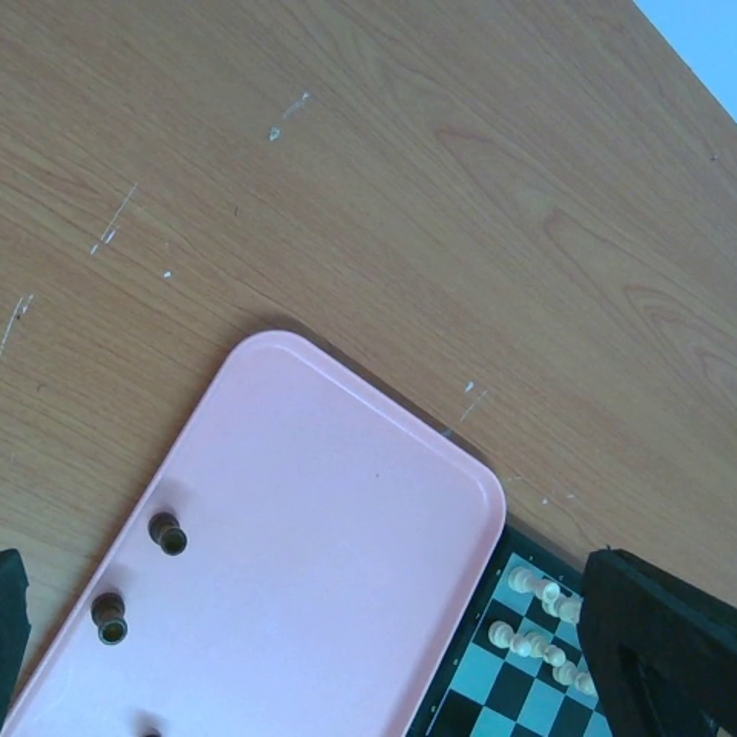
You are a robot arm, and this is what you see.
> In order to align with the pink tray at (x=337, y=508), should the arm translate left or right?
Pretty sure it's right.
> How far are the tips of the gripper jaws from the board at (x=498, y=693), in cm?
37.3 cm.
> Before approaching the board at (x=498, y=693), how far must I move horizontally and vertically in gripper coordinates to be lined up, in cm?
Aligning the claw with the board at (x=498, y=693) in the gripper's frame takes 13.0 cm to the right and 28.8 cm down.
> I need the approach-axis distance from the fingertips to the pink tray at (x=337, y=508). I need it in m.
The pink tray at (x=337, y=508): 0.225 m.
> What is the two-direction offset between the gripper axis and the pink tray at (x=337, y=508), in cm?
It's 2.0 cm to the right and 15.8 cm down in the gripper's frame.
